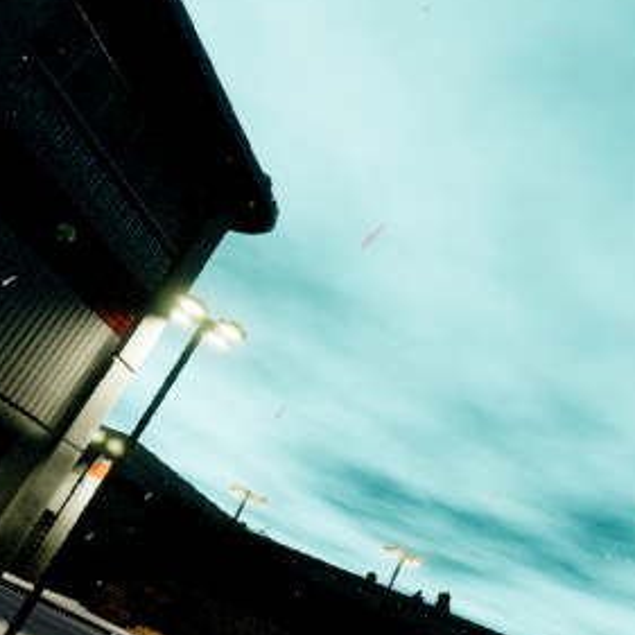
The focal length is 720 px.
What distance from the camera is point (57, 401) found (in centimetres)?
1934

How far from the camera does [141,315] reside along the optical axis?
21.0 meters

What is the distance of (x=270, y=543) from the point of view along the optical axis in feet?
223

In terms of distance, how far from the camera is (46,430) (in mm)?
19206

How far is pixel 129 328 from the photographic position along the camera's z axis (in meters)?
20.9

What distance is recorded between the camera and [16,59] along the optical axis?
16.4 meters

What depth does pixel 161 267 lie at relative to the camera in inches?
845

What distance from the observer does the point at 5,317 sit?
17.5 meters
